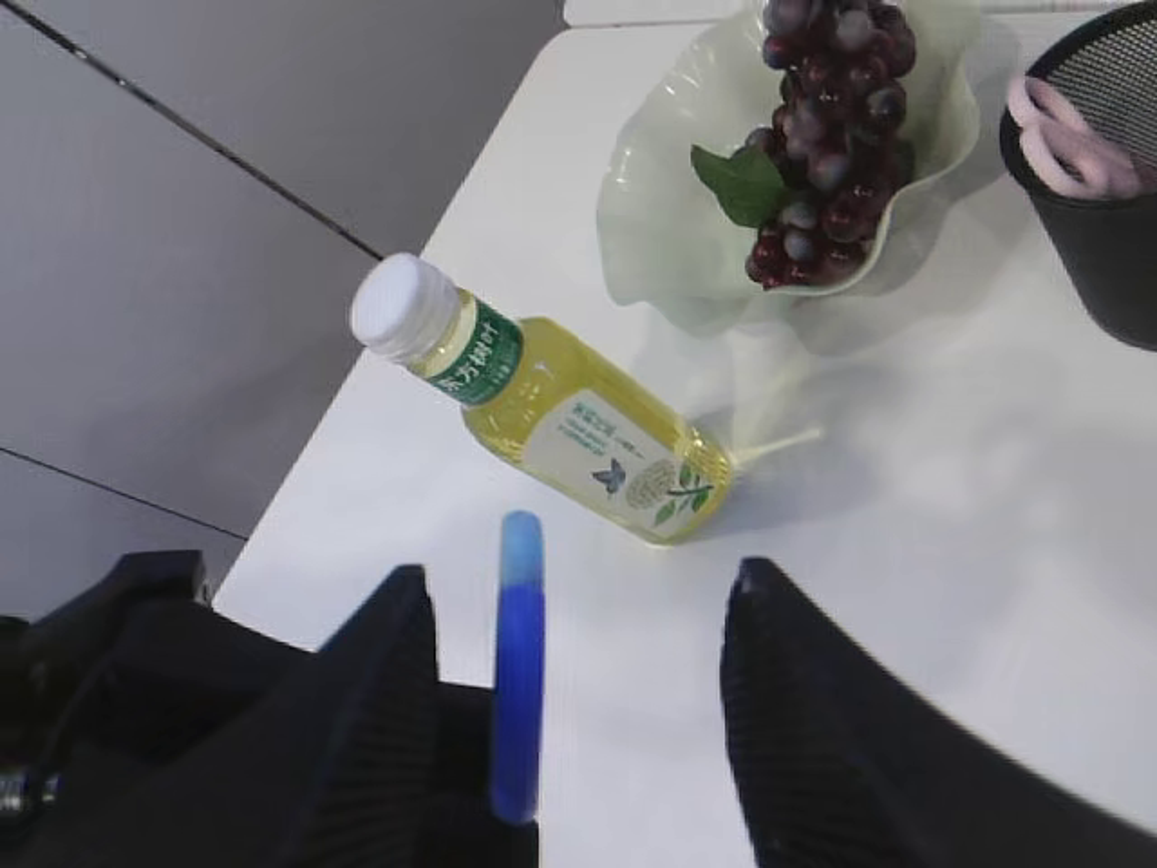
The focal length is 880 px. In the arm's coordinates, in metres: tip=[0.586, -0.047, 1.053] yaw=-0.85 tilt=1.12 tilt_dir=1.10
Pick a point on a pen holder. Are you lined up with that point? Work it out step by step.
Pen holder: at (1092, 172)
Spot straight below the gripper: (1047, 805)
Offset right in the image ≈ 0.085 m
Offset up in the image ≈ 0.182 m
Image right, in the arm's axes = (cos(yaw), sin(yaw)) = (cos(-0.85), sin(-0.85)) = (0.660, -0.751)
Image up, in the arm's axes = (-sin(yaw), cos(yaw)) = (0.751, 0.660)
Move = offset right × image right + offset up × image up = 0.085 × (0.660, -0.751) + 0.182 × (0.751, 0.660) = (0.193, 0.056) m
Target = tip + move = (0.586, -0.047) + (0.193, 0.056) = (0.779, 0.009) m
Length of the move = √(0.193² + 0.056²) = 0.201 m
Lined up (within 0.02 m)? 0.201 ≥ 0.02, so no
